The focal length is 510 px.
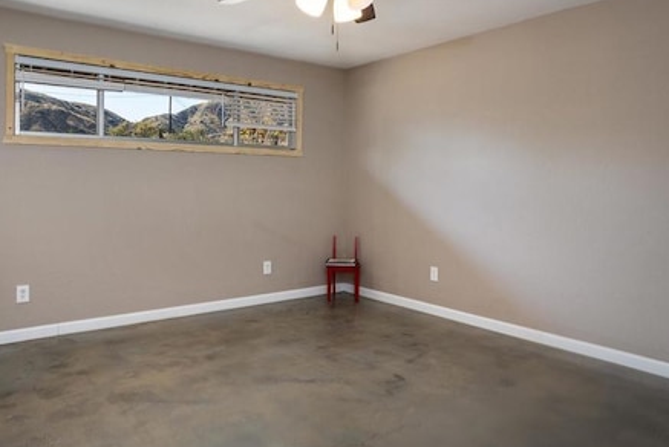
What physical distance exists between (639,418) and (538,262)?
1362 millimetres

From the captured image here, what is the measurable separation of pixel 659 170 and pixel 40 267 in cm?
426

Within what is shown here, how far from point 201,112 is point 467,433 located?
3.37m

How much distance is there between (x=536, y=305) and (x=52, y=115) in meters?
3.89

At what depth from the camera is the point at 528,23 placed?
3.72 meters

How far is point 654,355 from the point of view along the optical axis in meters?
3.20

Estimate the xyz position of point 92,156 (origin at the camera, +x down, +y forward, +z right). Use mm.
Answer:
(-524, 3913, -1887)

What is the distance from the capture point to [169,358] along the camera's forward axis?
3.39 meters

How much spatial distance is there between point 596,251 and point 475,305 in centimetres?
111

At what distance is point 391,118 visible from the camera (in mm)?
4923

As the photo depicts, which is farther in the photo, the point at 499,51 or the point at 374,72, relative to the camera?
the point at 374,72

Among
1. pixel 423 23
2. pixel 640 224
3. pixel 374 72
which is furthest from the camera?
pixel 374 72

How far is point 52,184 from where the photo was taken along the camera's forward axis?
148 inches

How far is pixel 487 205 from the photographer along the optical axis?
412cm

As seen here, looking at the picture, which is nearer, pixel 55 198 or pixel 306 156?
pixel 55 198

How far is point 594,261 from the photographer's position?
346 cm

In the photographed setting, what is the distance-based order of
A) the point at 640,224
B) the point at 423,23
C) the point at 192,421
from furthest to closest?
the point at 423,23 > the point at 640,224 > the point at 192,421

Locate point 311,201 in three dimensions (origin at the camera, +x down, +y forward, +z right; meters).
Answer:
(-0.24, 5.23, -0.24)

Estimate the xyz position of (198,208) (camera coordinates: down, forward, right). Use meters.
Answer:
(-0.13, 4.47, -1.21)

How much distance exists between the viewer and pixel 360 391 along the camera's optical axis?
293cm

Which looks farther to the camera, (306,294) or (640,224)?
(306,294)

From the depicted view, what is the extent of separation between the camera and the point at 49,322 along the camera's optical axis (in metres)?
3.79

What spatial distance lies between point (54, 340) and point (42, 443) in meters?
1.56
